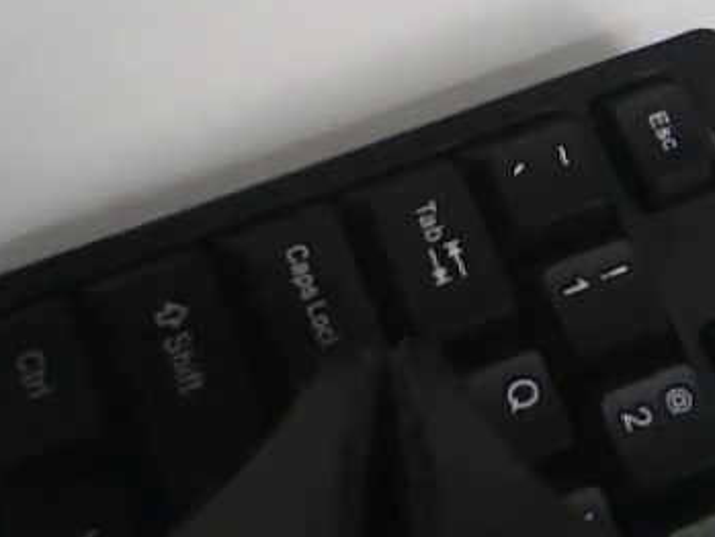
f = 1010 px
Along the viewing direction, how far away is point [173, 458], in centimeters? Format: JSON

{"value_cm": 13.2}

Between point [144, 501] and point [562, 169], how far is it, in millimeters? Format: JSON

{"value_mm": 73}

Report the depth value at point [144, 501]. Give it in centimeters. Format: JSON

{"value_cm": 13.2}

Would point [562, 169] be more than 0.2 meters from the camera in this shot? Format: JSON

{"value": false}

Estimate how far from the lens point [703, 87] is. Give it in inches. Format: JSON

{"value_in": 6.0}

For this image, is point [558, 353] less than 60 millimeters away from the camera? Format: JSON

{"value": false}

